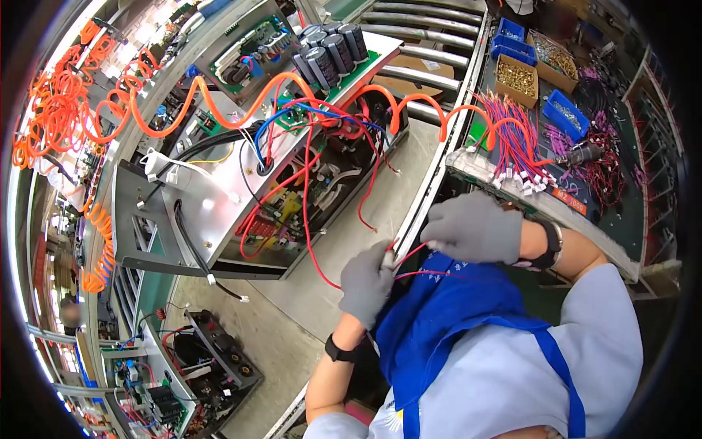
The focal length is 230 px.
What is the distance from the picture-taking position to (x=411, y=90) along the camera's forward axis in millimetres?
829

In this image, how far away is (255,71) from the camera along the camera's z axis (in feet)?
1.070

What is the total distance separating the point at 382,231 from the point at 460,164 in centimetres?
23.4

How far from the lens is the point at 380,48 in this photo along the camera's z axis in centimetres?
29.8

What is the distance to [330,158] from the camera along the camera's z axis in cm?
54.0

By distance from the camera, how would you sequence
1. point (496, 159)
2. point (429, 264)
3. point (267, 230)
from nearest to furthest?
point (267, 230), point (496, 159), point (429, 264)

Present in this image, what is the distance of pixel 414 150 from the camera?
52.5cm

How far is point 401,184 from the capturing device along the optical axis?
1.682ft

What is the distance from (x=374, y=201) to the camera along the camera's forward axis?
0.520m

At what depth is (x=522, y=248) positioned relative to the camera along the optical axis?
0.674 feet

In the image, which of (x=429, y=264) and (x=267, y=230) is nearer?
(x=267, y=230)

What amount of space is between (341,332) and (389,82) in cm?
93.6

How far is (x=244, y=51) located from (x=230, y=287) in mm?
605

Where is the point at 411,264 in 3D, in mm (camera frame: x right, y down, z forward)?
(182, 154, 611)

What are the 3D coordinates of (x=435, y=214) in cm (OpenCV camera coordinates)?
(11.4, 0.4, 27.8)

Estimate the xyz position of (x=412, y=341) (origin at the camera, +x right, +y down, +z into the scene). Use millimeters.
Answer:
(140, 283, 412)

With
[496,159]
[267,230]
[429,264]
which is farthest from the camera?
[429,264]

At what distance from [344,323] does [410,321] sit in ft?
0.794

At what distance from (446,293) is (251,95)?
60.1 centimetres

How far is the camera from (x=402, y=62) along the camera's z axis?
1625 millimetres

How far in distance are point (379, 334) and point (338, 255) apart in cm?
23.1
